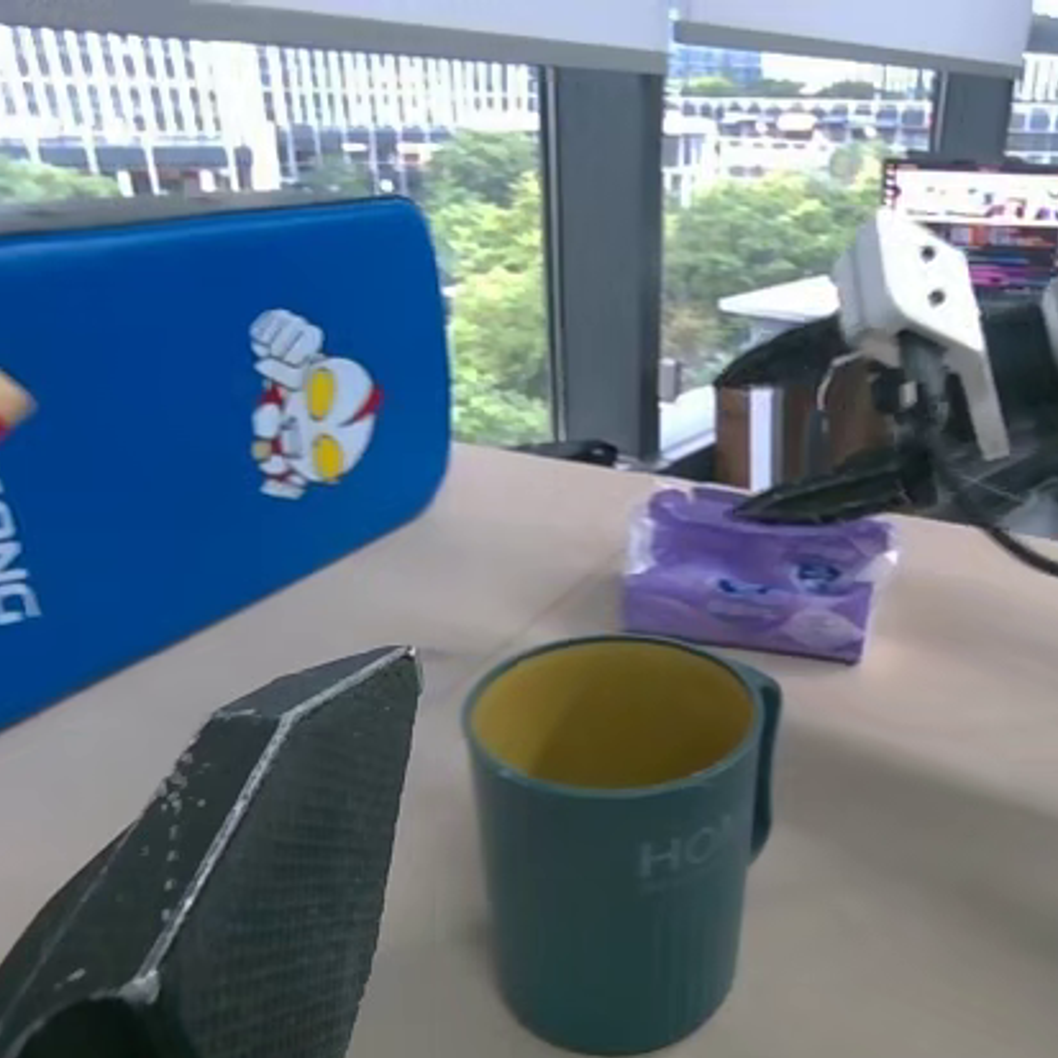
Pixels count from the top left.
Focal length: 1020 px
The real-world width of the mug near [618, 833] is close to seven centimetres.
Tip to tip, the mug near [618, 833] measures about eleven centimetres.
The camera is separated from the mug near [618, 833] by twenty-three centimetres.
